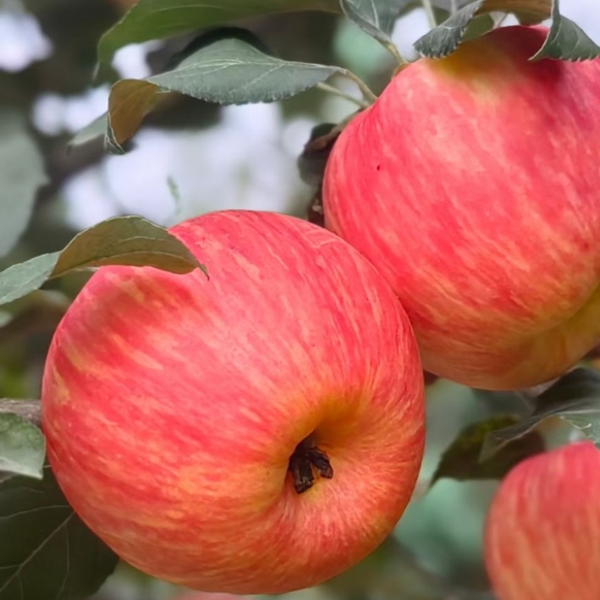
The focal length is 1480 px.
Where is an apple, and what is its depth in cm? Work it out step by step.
Position in the image: (238, 409)
Opposite edges: (51, 460), (419, 357)
Size in the image = √((419 − 51)² + (460 − 357)²) = 382 px
Real size ≈ 7.4 cm
Depth = focal length × real size ÷ size in the image = 1480 × 7.4 ÷ 382 = 28.7 cm
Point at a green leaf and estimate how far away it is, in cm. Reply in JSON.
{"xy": [206, 7], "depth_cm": 33.7}
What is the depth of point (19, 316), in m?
0.42
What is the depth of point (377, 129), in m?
0.31
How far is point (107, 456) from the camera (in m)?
0.28
